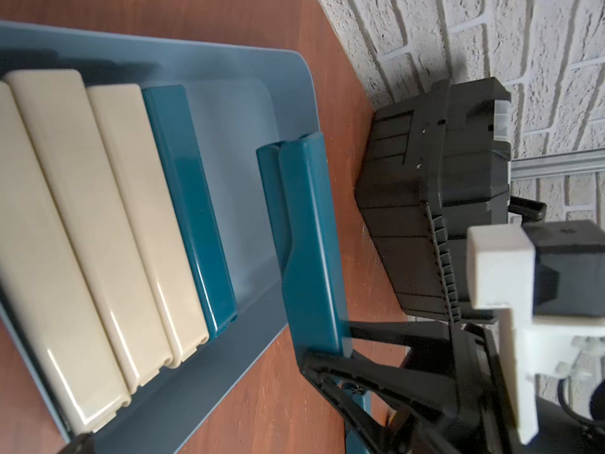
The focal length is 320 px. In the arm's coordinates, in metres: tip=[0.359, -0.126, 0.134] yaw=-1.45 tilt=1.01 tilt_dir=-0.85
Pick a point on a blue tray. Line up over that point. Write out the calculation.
Blue tray: at (247, 86)
Spot straight below the gripper: (105, 377)
Error right in the image ≈ 0.135 m
Error up in the image ≈ 0.194 m
Image right, in the arm's axes = (cos(yaw), sin(yaw)) = (cos(-1.45), sin(-1.45)) = (0.121, -0.993)
Image up, in the arm's axes = (-sin(yaw), cos(yaw)) = (0.993, 0.121)
Move = error right × image right + error up × image up = 0.135 × (0.121, -0.993) + 0.194 × (0.993, 0.121) = (0.209, -0.111) m
Target = tip + move = (0.359, -0.126) + (0.209, -0.111) = (0.568, -0.237) m
Length of the move = √(0.209² + (-0.111)²) = 0.237 m
Lined up before the move (within 0.02 m)? 0.237 ≥ 0.02, so no
